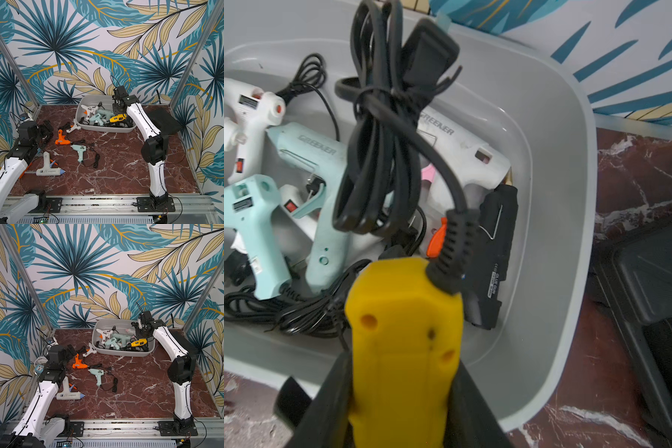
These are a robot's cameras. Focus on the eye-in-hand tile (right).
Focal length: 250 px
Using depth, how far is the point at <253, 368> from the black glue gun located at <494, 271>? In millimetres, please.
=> 230 mm
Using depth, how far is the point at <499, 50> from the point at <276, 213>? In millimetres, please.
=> 286 mm
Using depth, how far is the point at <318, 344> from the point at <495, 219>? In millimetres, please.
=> 215 mm
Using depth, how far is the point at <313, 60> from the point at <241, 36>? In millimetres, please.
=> 89 mm
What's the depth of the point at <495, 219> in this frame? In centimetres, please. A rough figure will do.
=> 28 cm
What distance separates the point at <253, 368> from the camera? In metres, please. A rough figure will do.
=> 0.17 m
